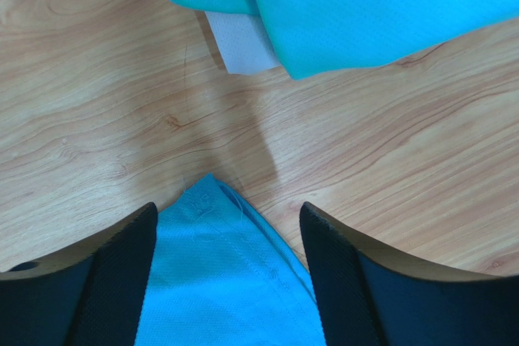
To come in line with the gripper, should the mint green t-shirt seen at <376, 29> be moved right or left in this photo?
left
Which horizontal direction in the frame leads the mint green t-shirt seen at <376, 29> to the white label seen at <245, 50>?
left
